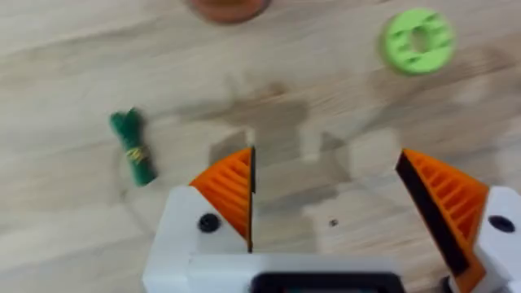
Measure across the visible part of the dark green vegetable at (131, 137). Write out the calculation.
Physical size ≈ 9.6 cm
Edges: (123, 112), (147, 183)
Size in pixels = √((147 − 123)² + (183 − 112)²) = 75 px
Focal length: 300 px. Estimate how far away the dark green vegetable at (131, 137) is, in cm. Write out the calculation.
Depth = focal length × physical size / size in pixels = 300 × 9.6 / 75 = 38.4 cm
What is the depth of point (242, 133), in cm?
40.5
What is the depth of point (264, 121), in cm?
40.6
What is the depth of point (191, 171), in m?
0.403
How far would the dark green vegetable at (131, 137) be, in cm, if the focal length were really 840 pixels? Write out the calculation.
Depth = focal length × physical size / size in pixels = 840 × 9.6 / 75 = 107.5 cm
